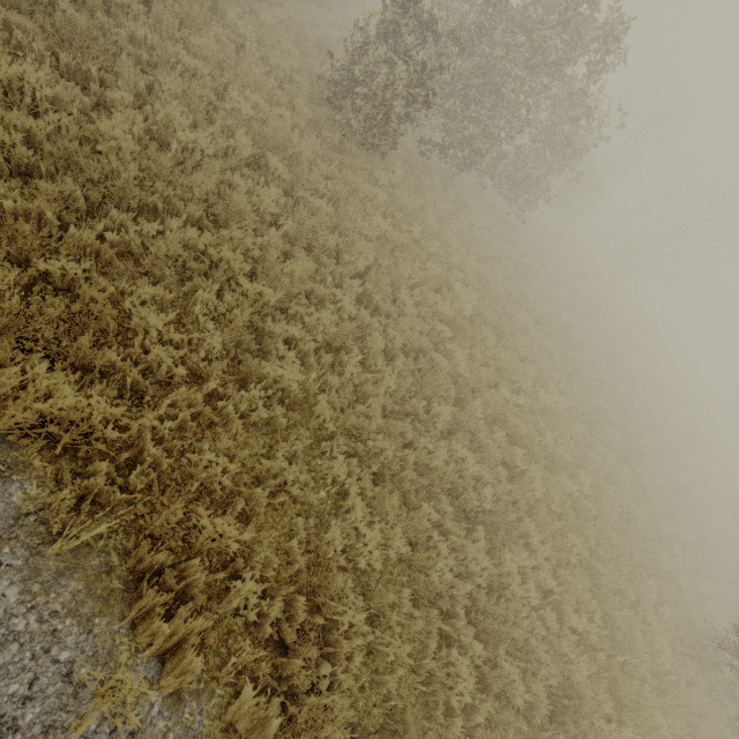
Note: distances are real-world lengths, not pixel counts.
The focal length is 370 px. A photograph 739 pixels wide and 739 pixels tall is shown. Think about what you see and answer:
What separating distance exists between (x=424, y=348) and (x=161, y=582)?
6125mm

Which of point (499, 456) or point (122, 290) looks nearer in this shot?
point (122, 290)

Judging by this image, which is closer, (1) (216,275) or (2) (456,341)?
(1) (216,275)

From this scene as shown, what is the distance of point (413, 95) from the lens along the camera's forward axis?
8312mm

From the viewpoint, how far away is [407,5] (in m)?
8.82

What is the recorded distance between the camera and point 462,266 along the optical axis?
11.0m

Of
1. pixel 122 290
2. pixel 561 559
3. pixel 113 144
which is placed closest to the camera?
pixel 122 290

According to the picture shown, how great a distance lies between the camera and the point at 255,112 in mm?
7613

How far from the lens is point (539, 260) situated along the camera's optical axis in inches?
701

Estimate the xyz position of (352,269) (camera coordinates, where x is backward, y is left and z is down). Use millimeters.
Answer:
(-7574, 343, -2047)

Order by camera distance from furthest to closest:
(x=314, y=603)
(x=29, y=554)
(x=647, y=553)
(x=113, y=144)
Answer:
(x=647, y=553)
(x=113, y=144)
(x=314, y=603)
(x=29, y=554)

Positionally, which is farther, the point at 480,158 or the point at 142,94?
the point at 480,158

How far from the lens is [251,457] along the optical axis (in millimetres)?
4582

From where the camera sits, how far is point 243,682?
3426mm

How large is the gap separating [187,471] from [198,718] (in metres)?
2.10

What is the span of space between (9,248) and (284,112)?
22.7ft

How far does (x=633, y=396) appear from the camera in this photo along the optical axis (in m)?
16.7

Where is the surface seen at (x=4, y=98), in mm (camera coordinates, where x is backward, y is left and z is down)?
(-4633, 4582, -3395)

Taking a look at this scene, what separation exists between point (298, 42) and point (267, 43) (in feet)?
5.33

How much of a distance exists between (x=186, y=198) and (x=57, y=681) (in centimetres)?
560

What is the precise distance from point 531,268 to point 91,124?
52.4 feet

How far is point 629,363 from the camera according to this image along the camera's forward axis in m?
19.1

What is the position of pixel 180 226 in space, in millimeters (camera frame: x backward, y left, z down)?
(-5266, 2690, -2032)
